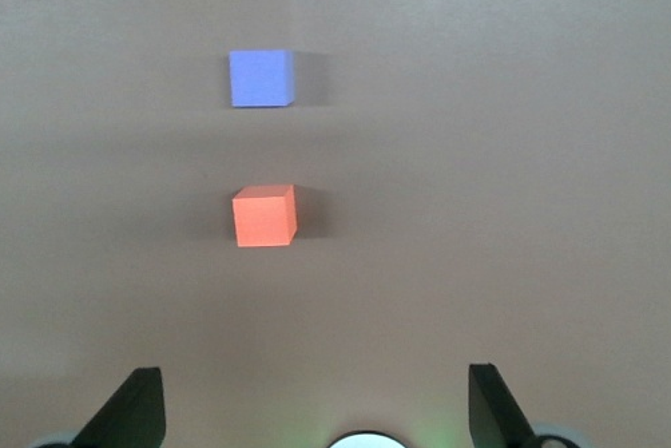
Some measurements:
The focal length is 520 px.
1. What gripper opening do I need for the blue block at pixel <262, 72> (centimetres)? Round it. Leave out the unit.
7
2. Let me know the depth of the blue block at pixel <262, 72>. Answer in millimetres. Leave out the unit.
563
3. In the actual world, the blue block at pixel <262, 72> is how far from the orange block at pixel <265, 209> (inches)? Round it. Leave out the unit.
6
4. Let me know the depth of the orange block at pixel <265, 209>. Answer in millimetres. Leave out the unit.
602
